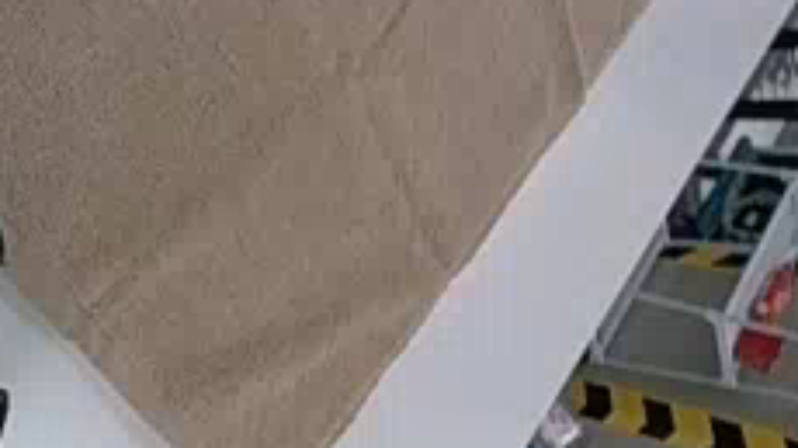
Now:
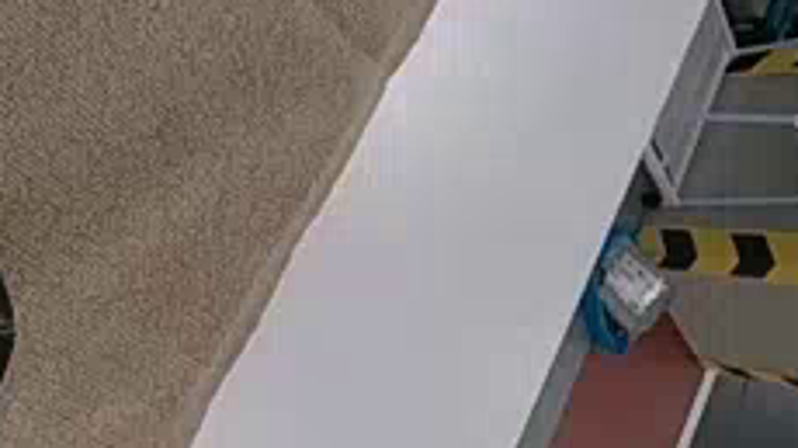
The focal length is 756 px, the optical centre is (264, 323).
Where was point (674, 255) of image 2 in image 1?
[593, 406]
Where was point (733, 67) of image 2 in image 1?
[664, 254]
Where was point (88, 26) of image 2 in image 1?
[315, 242]
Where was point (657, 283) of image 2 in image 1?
[575, 427]
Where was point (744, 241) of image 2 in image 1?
[652, 406]
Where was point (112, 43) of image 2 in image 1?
[323, 252]
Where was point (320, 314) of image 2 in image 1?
[382, 420]
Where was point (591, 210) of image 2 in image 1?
[549, 378]
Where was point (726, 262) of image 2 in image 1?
[636, 421]
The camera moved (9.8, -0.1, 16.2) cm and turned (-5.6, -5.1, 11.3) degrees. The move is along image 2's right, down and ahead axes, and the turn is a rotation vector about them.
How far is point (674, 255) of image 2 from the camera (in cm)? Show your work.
Match in image 1: (593, 406)
Lens distortion: small
With the camera's turn undone = (593, 406) rotated by (5.6, 5.1, -11.3) degrees = (679, 259)
Parallax in x = 679 - 674 = 5 px, too small to triangulate
Depth by eye: about 212.3 cm
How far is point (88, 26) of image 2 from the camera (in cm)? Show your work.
Match in image 1: (315, 242)
Lens distortion: small
With the camera's turn undone = (315, 242) rotated by (5.6, 5.1, -11.3) degrees = (359, 150)
Parallax in x = 359 - 88 = 271 px
Pixels from centre = 359 - 264 = 95 px
Depth = (focal length * move right - pixels from centre * move ahead) / parallax = (756 * 9.8 - 95 * 16.2) / 271 = (7408.8 - 1539) / 271 = 5869.8 / 271 = 21.7 cm
